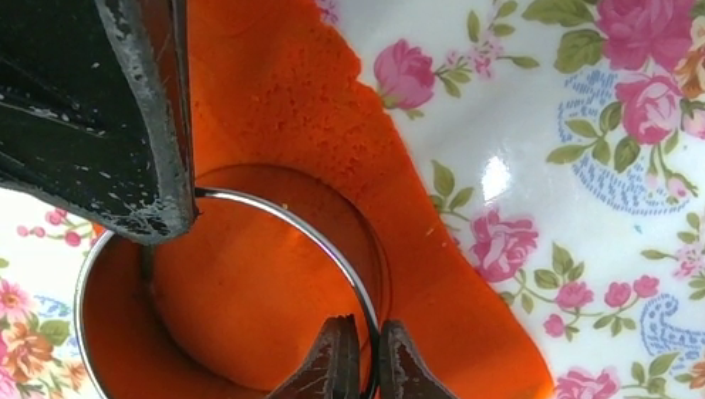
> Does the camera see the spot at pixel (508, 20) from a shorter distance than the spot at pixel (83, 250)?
Yep
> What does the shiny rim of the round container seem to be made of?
Shiny metal
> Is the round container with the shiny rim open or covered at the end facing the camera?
It is open at the end facing the camera.
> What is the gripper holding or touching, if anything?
The gripper's fingers are around the rim of a round, metal-rimmed container.
